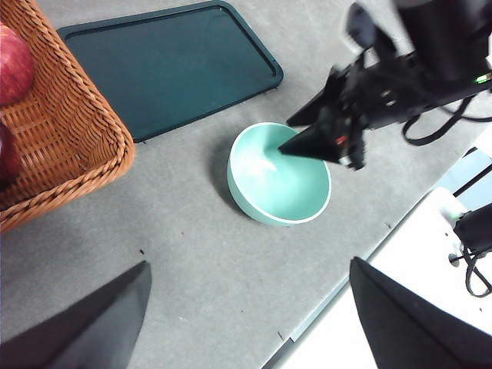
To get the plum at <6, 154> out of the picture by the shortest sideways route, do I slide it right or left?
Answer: left
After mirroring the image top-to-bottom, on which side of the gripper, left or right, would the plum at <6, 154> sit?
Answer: left
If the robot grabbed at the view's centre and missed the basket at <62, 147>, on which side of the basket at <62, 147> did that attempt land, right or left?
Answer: right
